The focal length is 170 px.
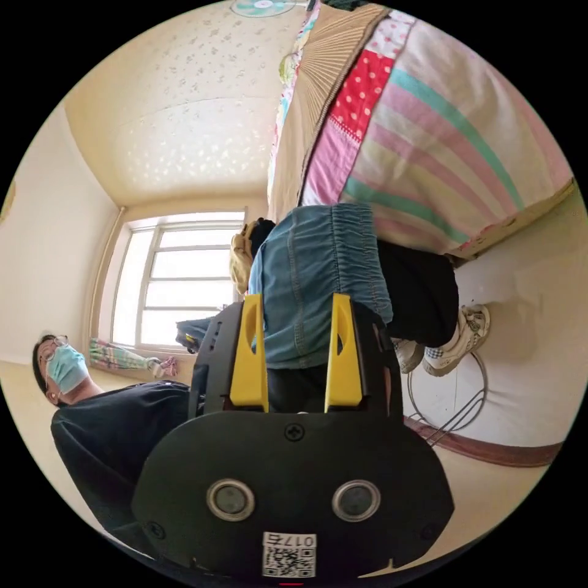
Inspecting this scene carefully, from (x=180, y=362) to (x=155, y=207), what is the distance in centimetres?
211.1

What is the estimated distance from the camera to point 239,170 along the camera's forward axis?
5.112 ft

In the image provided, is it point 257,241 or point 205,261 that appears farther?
point 205,261

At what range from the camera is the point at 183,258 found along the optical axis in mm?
1903

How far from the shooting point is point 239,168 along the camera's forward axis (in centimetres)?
153.1

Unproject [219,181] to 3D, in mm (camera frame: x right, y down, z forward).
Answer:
(-892, -1428, 1671)

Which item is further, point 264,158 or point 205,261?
point 205,261

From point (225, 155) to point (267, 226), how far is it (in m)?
1.387

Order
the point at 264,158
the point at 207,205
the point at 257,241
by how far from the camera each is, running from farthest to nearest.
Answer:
the point at 207,205
the point at 264,158
the point at 257,241

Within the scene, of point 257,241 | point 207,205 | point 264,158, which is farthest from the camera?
point 207,205

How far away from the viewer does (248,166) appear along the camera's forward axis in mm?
1519

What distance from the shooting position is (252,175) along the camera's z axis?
1646 mm

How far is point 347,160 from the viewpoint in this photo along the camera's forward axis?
153 mm

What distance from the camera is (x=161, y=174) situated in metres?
1.342

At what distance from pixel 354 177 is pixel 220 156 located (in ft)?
6.538

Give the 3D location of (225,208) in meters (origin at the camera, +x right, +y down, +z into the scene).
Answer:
(-0.852, -1.149, 1.885)

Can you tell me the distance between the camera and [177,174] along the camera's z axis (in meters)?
1.429

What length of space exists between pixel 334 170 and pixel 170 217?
2.532 m

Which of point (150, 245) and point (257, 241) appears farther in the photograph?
point (150, 245)

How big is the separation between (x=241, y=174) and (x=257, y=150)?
377 mm

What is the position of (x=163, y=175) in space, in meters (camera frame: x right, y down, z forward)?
(-1.568, -1.497, 1.368)

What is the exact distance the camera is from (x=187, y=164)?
1.334 meters

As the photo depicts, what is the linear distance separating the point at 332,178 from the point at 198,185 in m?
2.307
